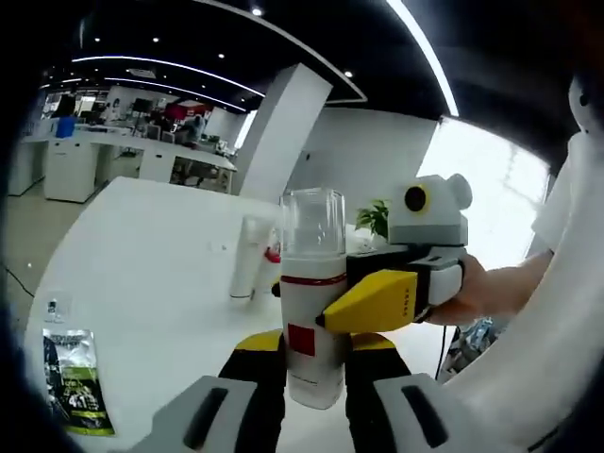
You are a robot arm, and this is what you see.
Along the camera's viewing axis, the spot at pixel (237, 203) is 92.9 cm out.
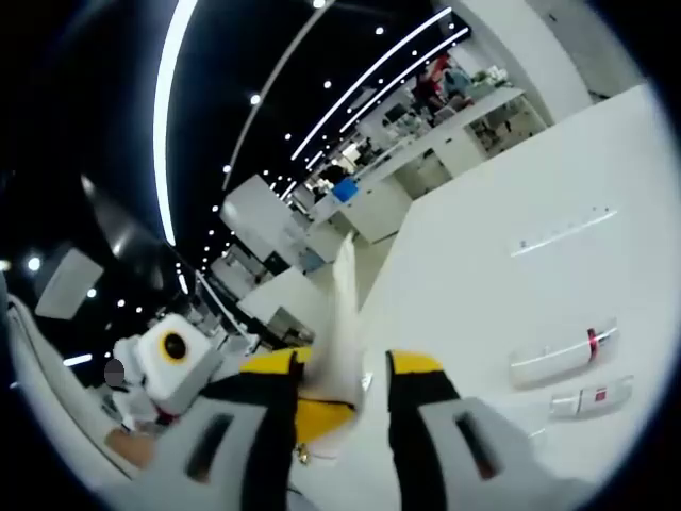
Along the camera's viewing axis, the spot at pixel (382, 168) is 310.6 cm out.
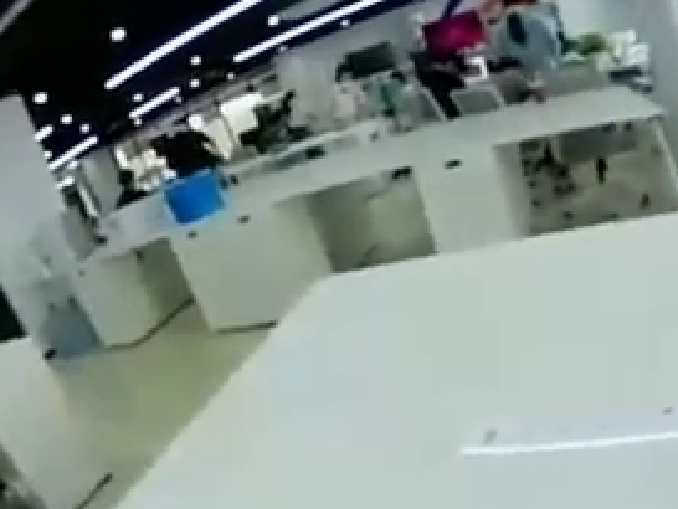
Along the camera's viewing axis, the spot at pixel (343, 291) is 109.1 cm out.
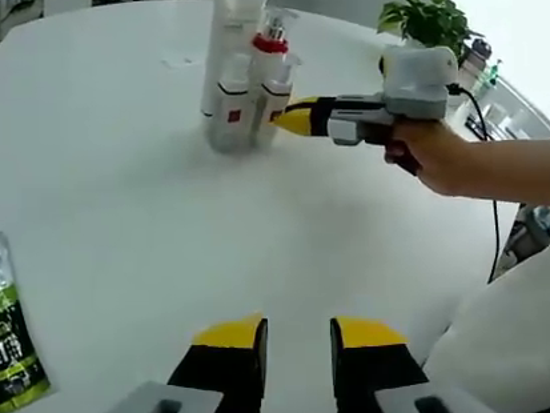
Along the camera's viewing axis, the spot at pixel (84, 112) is 30.1 cm out.
